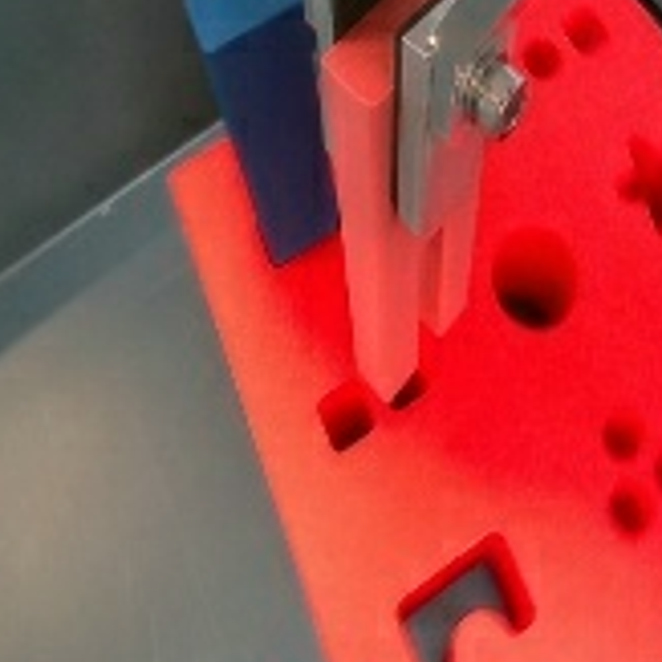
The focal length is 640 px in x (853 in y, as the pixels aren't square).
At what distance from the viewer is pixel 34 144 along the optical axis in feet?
1.038

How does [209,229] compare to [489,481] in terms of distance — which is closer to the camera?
[489,481]

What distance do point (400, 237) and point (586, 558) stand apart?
12.3cm

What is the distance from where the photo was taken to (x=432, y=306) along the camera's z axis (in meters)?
0.201

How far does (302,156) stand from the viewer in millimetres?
229

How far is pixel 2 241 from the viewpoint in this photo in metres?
0.336

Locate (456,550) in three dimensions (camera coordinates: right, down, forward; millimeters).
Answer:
(45, 58, 226)

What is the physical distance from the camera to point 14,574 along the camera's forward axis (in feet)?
0.968

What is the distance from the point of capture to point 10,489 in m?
0.308

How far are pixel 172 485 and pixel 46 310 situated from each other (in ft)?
0.338

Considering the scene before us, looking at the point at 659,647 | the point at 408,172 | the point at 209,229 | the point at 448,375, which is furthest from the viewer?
the point at 209,229

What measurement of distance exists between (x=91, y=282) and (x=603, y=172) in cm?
25.5

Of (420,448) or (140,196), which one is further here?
(140,196)

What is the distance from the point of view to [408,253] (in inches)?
6.36

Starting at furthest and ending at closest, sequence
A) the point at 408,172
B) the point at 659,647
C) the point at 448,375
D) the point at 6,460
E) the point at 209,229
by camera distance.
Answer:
the point at 6,460, the point at 209,229, the point at 448,375, the point at 659,647, the point at 408,172

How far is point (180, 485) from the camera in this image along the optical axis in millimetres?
298

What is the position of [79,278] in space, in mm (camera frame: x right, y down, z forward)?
(-132, -21, 339)

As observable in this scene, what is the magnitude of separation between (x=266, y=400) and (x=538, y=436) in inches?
4.12

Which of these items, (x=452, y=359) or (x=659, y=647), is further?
(x=452, y=359)

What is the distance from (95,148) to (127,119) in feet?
0.066

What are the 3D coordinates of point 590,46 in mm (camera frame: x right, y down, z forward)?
(129, -106, 300)

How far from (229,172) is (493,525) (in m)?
0.162

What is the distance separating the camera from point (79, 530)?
0.298 meters
